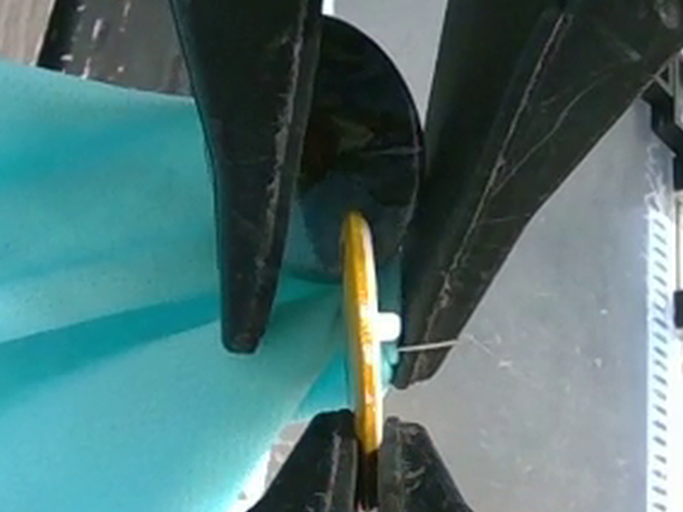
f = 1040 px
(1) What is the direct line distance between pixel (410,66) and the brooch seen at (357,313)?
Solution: 43.8 cm
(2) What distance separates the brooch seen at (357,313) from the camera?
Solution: 13.5 cm
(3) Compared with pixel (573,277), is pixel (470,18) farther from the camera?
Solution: No
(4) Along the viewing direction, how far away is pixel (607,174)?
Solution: 71.6 cm
